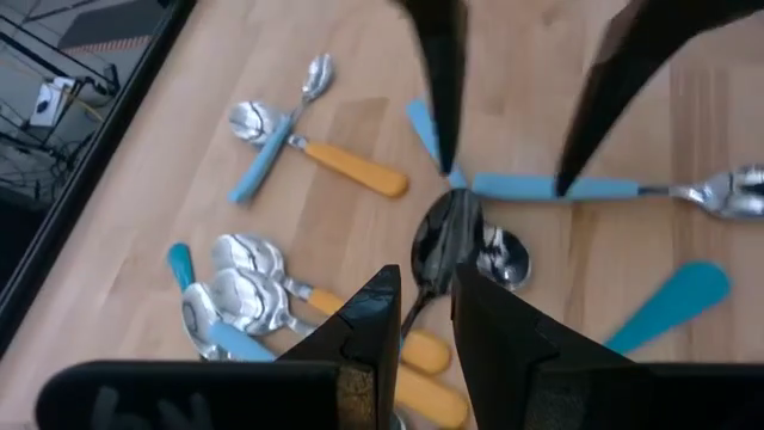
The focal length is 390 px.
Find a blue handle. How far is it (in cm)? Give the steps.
Pixel: (696, 288)
Edge pixels: (608, 340), (722, 271)
Size in pixels = √((722 - 608)² + (340 - 271)²) = 133 px
Actual size ≈ 6.1 cm
Depth = focal length · actual size / size in pixels = 390 · 6.1 / 133 = 17.9 cm
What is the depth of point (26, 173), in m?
2.31
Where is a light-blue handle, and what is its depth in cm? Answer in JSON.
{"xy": [494, 185], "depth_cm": 23.7}
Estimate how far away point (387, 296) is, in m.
0.08
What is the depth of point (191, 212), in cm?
35.3
